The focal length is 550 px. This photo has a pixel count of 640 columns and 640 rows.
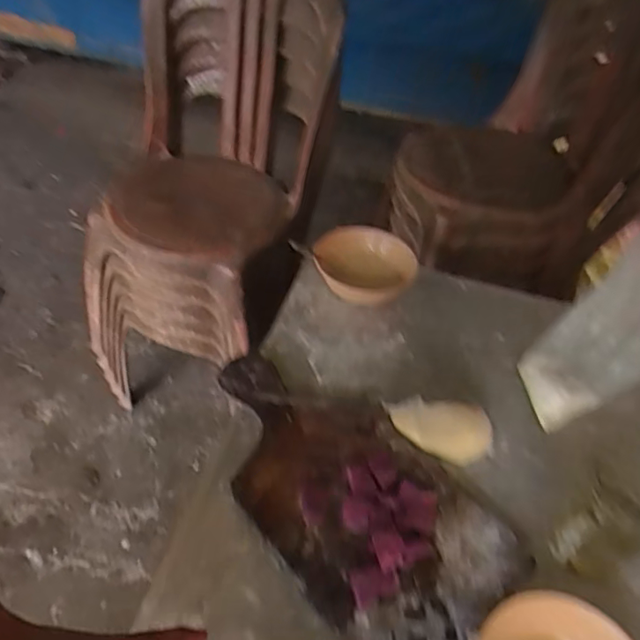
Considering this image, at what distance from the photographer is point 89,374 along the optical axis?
4.984 ft

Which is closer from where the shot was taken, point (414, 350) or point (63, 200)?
point (414, 350)

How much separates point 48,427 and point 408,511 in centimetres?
122.3

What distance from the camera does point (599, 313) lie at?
64.9cm

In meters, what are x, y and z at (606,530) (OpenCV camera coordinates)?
(0.243, 0.178, 0.462)

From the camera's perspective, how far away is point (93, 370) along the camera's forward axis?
4.991ft

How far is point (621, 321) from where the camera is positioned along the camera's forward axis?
63.8cm

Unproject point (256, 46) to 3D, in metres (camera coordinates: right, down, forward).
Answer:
(-0.142, -0.610, 1.214)

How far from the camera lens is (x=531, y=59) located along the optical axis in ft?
4.34

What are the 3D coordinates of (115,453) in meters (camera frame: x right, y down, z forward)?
(-0.533, 0.349, 1.423)

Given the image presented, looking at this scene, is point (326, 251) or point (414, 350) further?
point (326, 251)

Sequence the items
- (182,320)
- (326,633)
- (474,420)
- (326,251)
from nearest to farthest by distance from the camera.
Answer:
(326,633) < (474,420) < (326,251) < (182,320)

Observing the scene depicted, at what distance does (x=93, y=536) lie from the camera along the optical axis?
1.26 m

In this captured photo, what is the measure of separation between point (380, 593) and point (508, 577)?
0.12m

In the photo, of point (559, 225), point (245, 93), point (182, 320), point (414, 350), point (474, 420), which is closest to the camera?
point (474, 420)

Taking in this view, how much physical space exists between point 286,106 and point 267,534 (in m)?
0.97

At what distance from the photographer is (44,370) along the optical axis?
156.1 cm

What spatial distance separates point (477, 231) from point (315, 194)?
1.637ft

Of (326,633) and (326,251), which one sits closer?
(326,633)

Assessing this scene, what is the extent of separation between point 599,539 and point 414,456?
0.19 m

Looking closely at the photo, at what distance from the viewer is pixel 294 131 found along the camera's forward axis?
1.22 meters

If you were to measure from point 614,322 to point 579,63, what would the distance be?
796 millimetres

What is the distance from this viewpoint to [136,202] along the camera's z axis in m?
1.21
